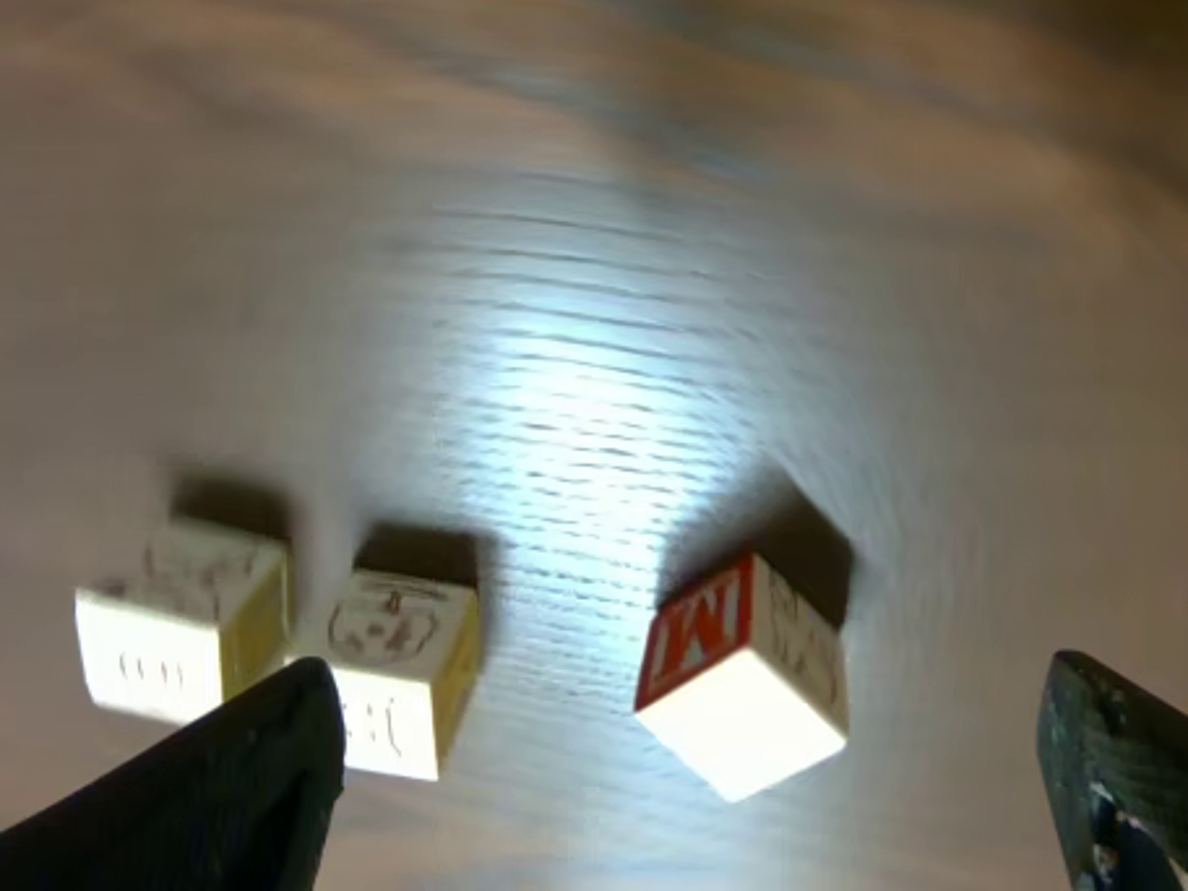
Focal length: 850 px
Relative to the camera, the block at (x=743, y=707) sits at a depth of 6 inches.
